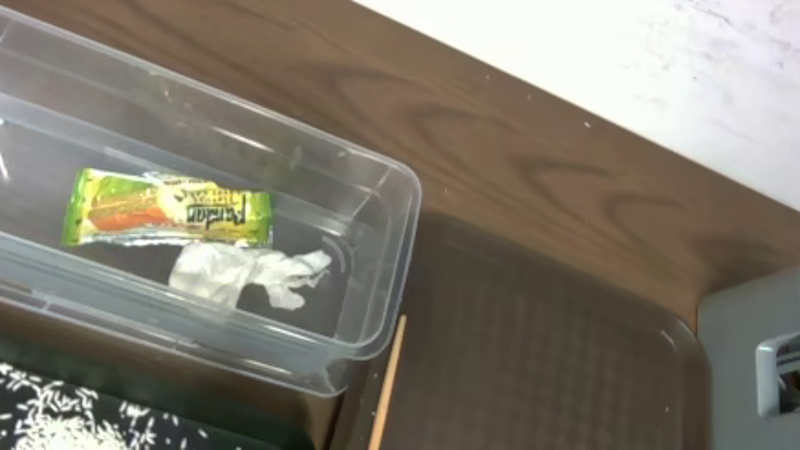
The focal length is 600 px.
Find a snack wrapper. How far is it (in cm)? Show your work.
Pixel: (162, 207)
Endpoints: (70, 206), (270, 208)
Span in the image = sqrt((270 - 70)**2 + (208 - 206)**2) = 200 px
True span ~ 13.1 cm
Depth = focal length * true span / span in the image = 600 * 13.1 / 200 = 39.3 cm
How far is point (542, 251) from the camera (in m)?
0.518
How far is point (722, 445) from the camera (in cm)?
46.9
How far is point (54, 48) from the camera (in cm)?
35.0
